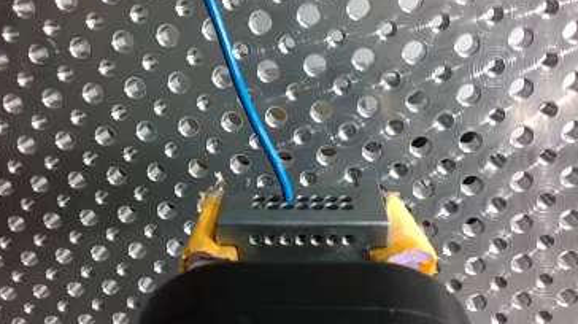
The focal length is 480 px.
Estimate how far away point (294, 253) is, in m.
0.116
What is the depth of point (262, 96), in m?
0.205
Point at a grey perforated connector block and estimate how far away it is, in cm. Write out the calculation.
Location: (323, 227)
Edges: (218, 225), (388, 223)
Size in the image = √((388 - 218)² + (225 - 223)²) = 170 px
Physical size ≈ 4.0 cm
Depth = focal length · physical size / size in the image = 480 · 4.0 / 170 = 11.3 cm
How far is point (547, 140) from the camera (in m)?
0.198
